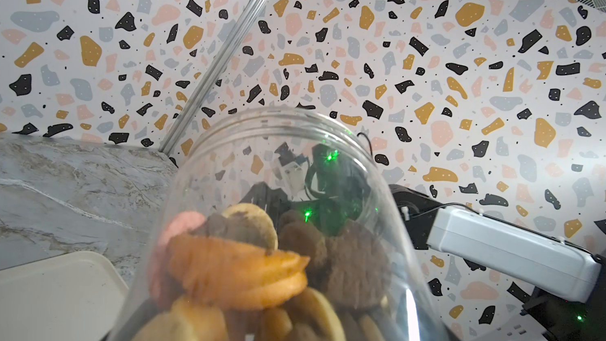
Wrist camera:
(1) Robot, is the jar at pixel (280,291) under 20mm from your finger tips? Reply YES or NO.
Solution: NO
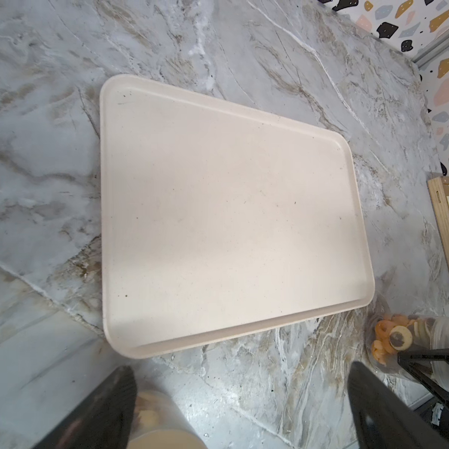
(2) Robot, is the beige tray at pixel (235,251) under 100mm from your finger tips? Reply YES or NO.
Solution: NO
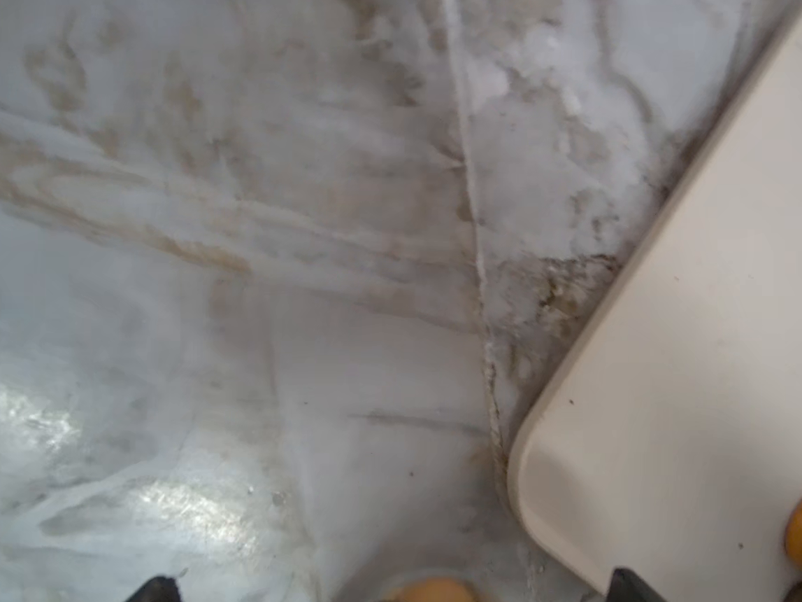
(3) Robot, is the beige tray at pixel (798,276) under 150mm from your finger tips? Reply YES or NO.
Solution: NO
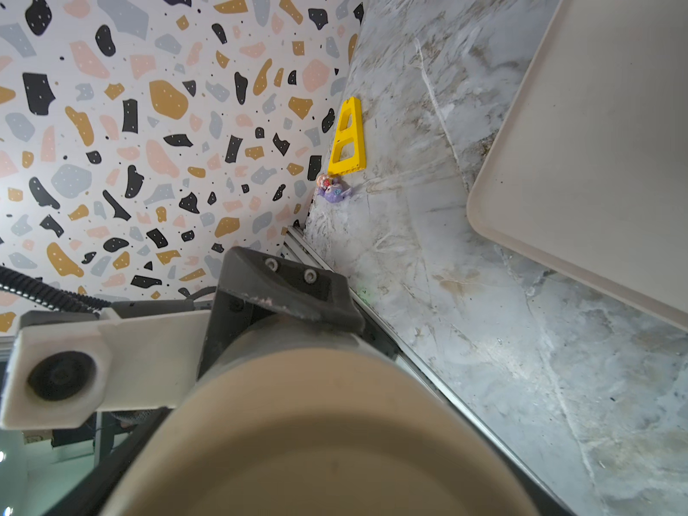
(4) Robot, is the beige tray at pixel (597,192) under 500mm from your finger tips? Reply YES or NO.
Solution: YES
